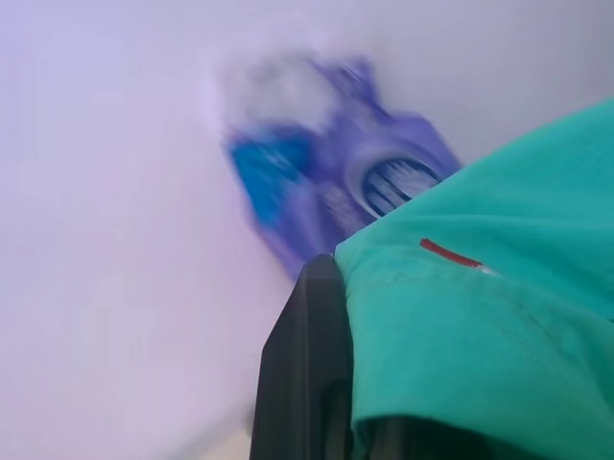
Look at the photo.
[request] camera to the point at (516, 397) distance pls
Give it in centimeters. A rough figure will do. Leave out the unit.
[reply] 7
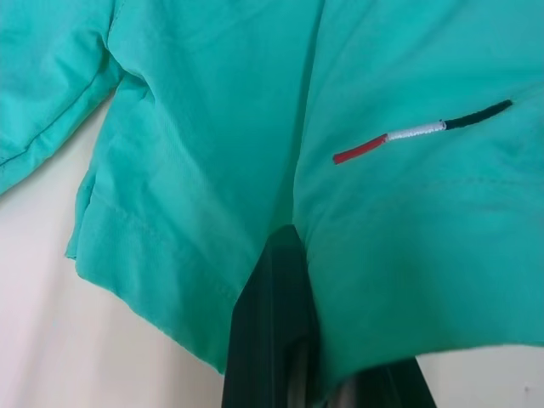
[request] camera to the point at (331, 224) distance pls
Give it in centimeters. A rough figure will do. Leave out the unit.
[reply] 8
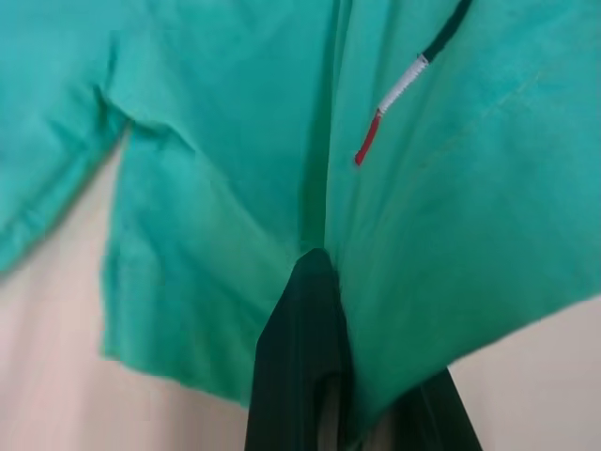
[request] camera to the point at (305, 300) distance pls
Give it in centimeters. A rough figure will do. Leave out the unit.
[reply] 7
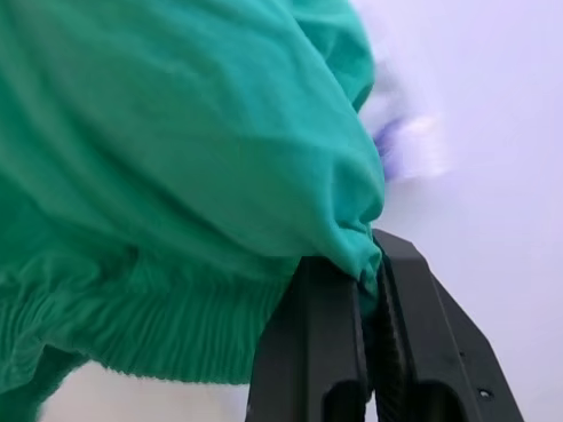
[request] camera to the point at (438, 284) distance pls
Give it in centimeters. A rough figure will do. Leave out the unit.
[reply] 8
